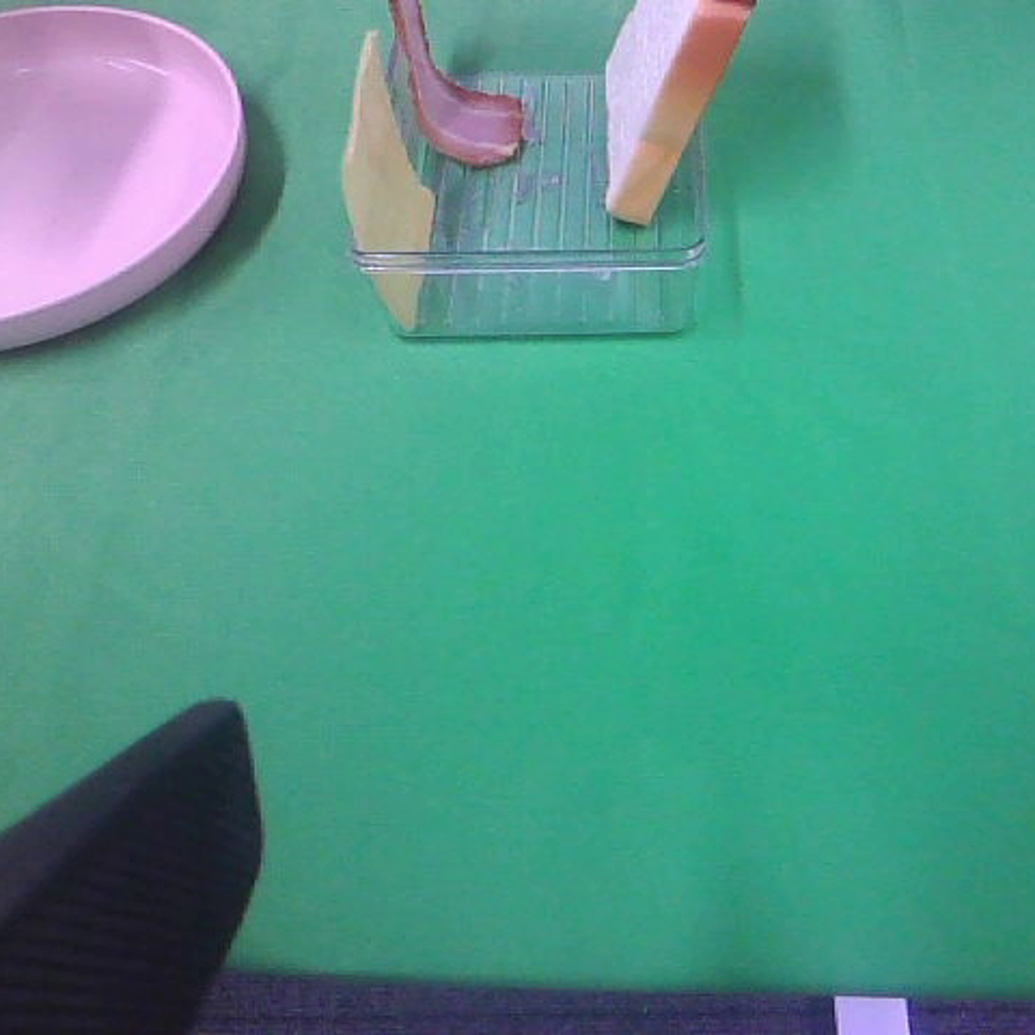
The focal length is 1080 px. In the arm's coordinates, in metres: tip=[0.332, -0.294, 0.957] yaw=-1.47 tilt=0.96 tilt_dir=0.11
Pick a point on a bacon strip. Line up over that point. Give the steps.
Bacon strip: pixel (471, 128)
Going straight down, the gripper lands at: (641, 1031)
Offset right in the picture ≈ -0.076 m
Offset up in the picture ≈ 0.375 m
Picture right, in the arm's axes = (cos(yaw), sin(yaw)) = (cos(-1.47), sin(-1.47)) = (0.101, -0.995)
Picture up, in the arm's axes = (-sin(yaw), cos(yaw)) = (0.995, 0.101)
Move = offset right · picture right + offset up · picture up = -0.076 · (0.101, -0.995) + 0.375 · (0.995, 0.101) = (0.365, 0.113) m
Target = tip + move = (0.332, -0.294) + (0.365, 0.113) = (0.697, -0.181) m
Distance to move = √(0.365² + 0.113²) = 0.382 m
Already lined up (within 0.02 m)? 0.382 ≥ 0.02, so no
